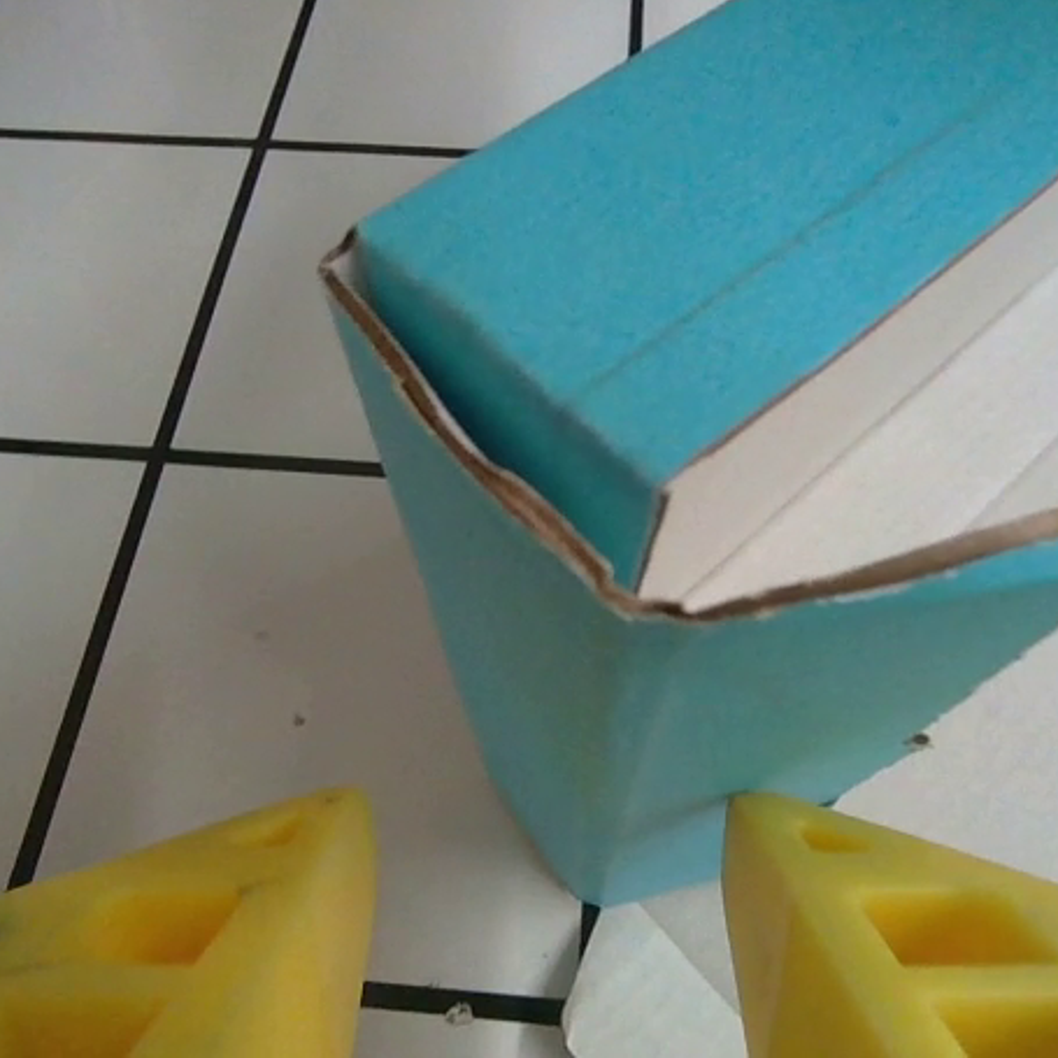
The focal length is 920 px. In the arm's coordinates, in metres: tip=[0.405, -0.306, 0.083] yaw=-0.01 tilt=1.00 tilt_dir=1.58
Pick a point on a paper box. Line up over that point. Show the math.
Paper box: at (624, 331)
Going straight down, the gripper lands at: (556, 926)
Error right in the image ≈ 0.005 m
Error up in the image ≈ 0.015 m
Image right, in the arm's axes = (cos(yaw), sin(yaw)) = (cos(-0.01), sin(-0.01)) = (1.000, -0.010)
Image up, in the arm's axes = (-sin(yaw), cos(yaw)) = (0.010, 1.000)
Move = error right × image right + error up × image up = 0.005 × (1.000, -0.010) + 0.015 × (0.010, 1.000) = (0.005, 0.015) m
New position = tip + move = (0.405, -0.306) + (0.005, 0.015) = (0.410, -0.291) m
Length of the move = √(0.005² + 0.015²) = 0.016 m
Lined up before moving (within 0.02 m)? 0.016 < 0.02, so yes
